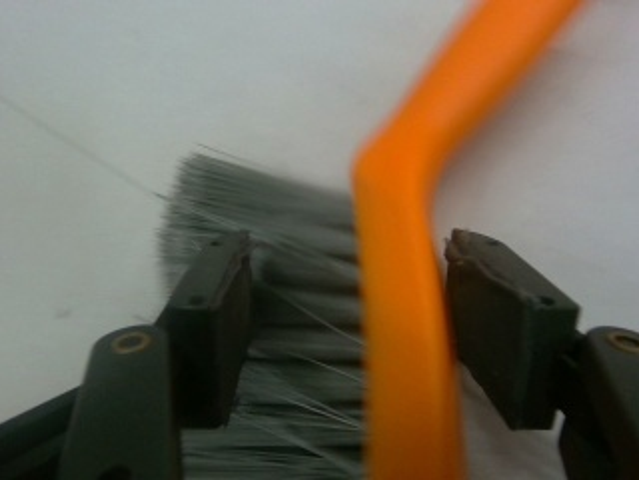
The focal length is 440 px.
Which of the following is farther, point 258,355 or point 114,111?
point 114,111

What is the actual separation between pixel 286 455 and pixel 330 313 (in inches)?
1.23

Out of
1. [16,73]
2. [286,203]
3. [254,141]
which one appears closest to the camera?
[286,203]

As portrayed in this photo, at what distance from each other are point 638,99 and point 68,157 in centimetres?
18.6

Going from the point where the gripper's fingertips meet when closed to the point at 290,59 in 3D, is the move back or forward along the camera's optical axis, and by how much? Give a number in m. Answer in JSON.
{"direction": "forward", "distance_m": 0.040}

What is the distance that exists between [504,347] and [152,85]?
0.15m

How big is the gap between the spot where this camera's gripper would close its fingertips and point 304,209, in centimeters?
1.8

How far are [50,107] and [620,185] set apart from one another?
199 mm

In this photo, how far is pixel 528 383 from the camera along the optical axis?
6.9 centimetres

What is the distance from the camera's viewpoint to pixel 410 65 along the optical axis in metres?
0.14

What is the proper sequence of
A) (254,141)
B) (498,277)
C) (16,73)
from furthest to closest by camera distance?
(16,73)
(254,141)
(498,277)

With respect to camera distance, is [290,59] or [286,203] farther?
[290,59]

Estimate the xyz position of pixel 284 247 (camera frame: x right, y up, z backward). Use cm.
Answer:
(-0.9, -0.2, -11.0)

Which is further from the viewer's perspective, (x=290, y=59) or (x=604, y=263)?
(x=290, y=59)

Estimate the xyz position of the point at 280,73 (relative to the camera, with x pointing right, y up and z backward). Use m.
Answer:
(-0.014, 0.058, -0.152)

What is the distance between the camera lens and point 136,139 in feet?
0.51

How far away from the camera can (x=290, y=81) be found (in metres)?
0.15

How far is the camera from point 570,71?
0.13 metres

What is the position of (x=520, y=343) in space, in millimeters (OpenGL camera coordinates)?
(31, -16, -68)

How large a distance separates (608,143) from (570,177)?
1.4cm

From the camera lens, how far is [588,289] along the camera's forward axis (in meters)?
0.11

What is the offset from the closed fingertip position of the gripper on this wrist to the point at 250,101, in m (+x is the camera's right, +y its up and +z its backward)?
(-0.031, 0.055, -0.038)

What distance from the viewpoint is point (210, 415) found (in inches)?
2.85

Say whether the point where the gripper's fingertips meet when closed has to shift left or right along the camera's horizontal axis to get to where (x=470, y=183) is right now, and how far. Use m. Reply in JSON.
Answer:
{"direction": "right", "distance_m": 0.036}

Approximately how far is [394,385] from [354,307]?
0.070 feet

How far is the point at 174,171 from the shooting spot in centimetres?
14.6

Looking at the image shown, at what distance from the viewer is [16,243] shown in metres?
0.15
